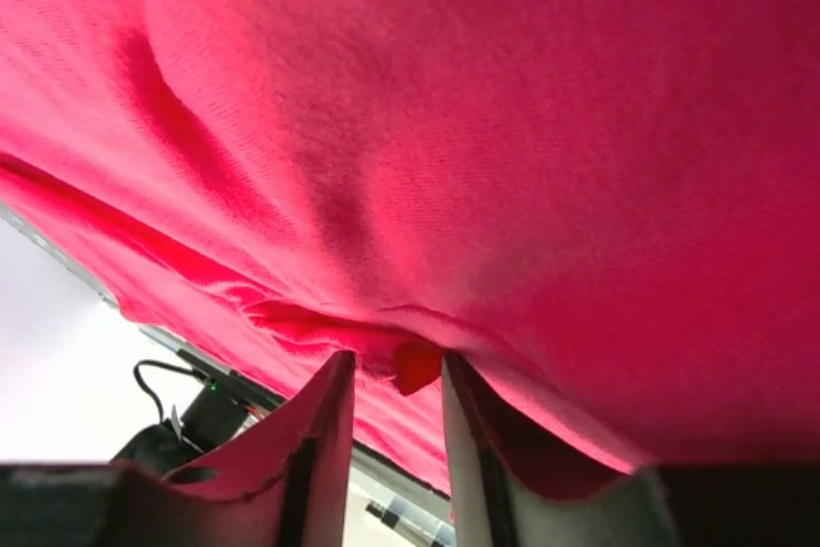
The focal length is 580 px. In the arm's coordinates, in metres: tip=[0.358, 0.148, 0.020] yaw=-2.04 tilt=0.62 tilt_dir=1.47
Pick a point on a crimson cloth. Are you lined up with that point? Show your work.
Crimson cloth: at (563, 154)
Spot straight below the gripper: (396, 362)
Error right in the image ~ 0.023 m
Error up in the image ~ 0.096 m
Image right, in the arm's axes = (cos(yaw), sin(yaw)) = (cos(-2.04), sin(-2.04)) = (-0.452, -0.892)
Image up, in the arm's axes = (-sin(yaw), cos(yaw)) = (0.892, -0.452)
Move = error right * image right + error up * image up = 0.023 * (-0.452, -0.892) + 0.096 * (0.892, -0.452) = (0.075, -0.064) m
Target = tip + move = (0.358, 0.148) + (0.075, -0.064) = (0.433, 0.084) m
Length of the move = sqrt(0.075**2 + (-0.064)**2) = 0.099 m
Lined up (within 0.02 m)? 0.099 >= 0.02, so no
